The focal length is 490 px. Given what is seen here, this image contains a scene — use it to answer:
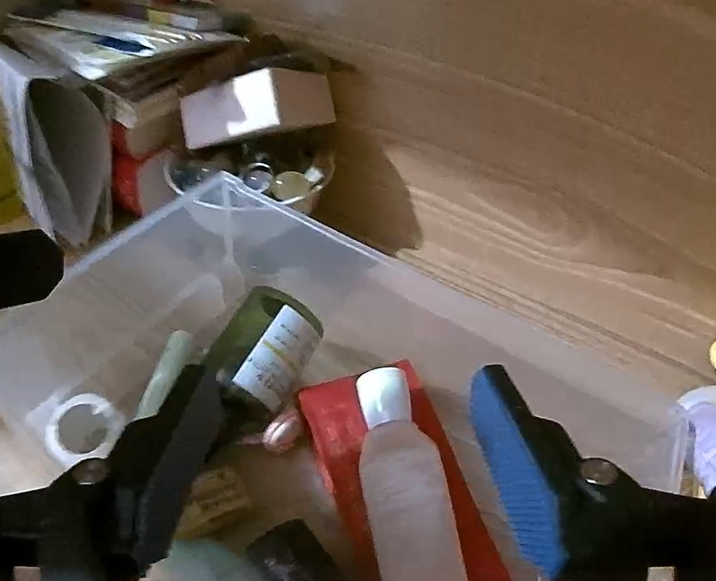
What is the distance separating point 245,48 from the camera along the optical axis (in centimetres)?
25.2

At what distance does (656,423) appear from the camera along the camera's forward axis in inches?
7.14

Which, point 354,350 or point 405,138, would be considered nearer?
point 354,350

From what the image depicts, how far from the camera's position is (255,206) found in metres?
0.239

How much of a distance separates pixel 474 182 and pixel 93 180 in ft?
0.811

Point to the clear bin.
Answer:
(269, 220)

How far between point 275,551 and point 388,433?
0.208 feet

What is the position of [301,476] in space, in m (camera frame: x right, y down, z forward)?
(-0.025, 0.086, 0.214)

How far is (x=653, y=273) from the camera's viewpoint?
26.3 cm

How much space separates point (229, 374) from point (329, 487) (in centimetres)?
6.4

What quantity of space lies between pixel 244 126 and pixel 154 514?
0.758 ft

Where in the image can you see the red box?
(334, 417)

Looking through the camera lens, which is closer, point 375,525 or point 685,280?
point 375,525

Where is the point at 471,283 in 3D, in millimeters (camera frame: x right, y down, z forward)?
(80, -4, 337)

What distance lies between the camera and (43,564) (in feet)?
0.172

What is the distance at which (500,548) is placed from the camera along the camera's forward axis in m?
0.196

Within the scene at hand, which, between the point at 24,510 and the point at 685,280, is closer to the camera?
the point at 24,510

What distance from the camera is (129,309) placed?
0.219m

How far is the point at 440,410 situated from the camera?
0.252 meters
